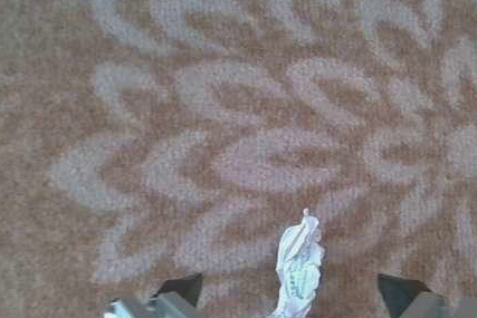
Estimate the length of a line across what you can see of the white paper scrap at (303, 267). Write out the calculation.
True size ≈ 2.4 cm
Edges: (276, 263), (320, 270)
Size in pixels = √((320 - 276)² + (270 - 263)²) = 45 px
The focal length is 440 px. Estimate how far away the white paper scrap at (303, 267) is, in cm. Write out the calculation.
Distance from the camera = focal length · true size / size in pixels = 440 · 2.4 / 45 = 23.5 cm
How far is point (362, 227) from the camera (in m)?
0.25
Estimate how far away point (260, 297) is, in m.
0.24
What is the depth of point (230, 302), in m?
0.24
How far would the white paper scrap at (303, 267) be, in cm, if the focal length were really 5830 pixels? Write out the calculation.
Distance from the camera = focal length · true size / size in pixels = 5830 · 2.4 / 45 = 310.9 cm
